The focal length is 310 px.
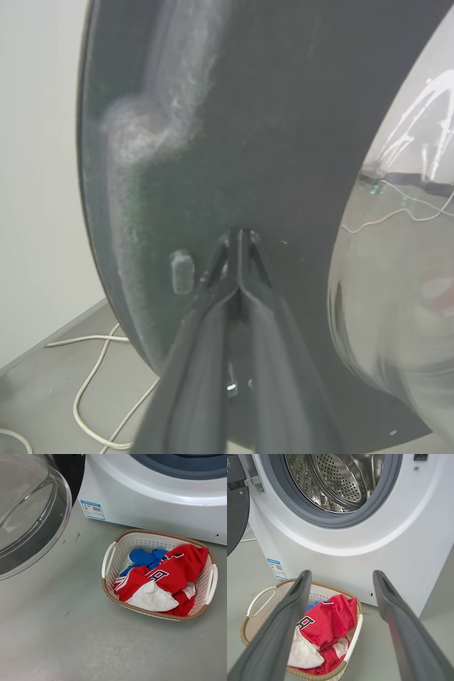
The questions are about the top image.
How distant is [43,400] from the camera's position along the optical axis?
725 mm

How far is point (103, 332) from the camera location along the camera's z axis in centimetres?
86.8

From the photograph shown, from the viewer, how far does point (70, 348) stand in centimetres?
85.3

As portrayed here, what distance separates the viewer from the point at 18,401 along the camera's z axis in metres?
0.737

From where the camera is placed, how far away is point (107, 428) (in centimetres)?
62.8

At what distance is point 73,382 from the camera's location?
751 millimetres

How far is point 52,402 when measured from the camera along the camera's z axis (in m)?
0.715
